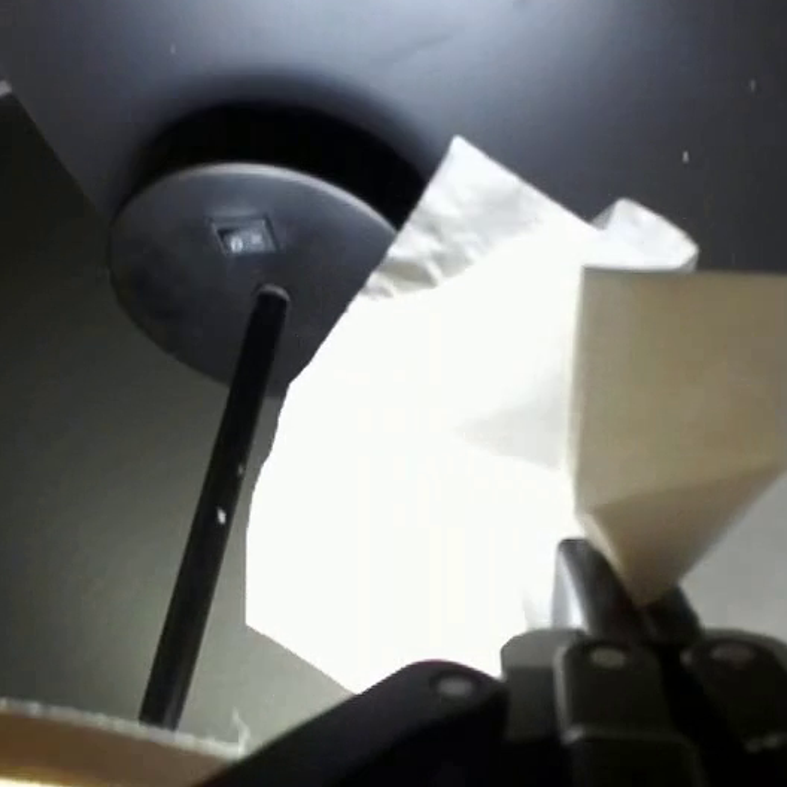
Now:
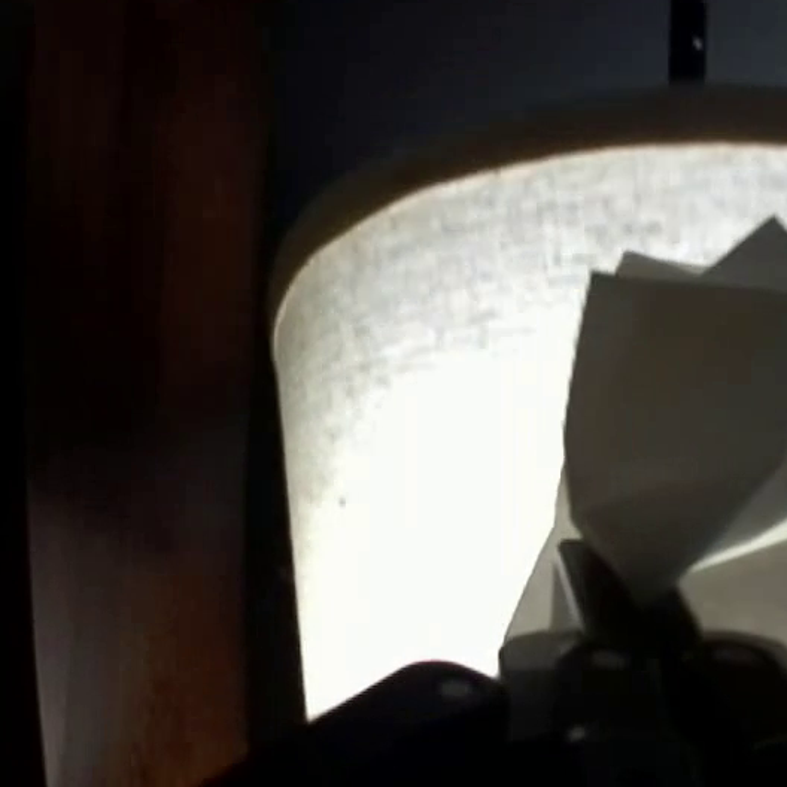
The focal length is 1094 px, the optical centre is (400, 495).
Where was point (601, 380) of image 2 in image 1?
moved
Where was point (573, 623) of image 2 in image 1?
on the gripper
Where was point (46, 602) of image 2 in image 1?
out of view
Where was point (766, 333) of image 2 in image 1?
moved
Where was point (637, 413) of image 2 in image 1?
moved
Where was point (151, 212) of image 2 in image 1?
out of view
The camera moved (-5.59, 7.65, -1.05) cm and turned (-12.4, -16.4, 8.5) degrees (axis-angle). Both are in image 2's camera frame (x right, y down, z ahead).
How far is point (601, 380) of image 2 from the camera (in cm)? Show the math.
In image 1: it moved, so can't triangulate
Depth by eye ~ 16.3 cm
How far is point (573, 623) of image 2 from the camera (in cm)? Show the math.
In image 1: it moves with the camera, so can't triangulate
Depth by eye ~ 14.7 cm
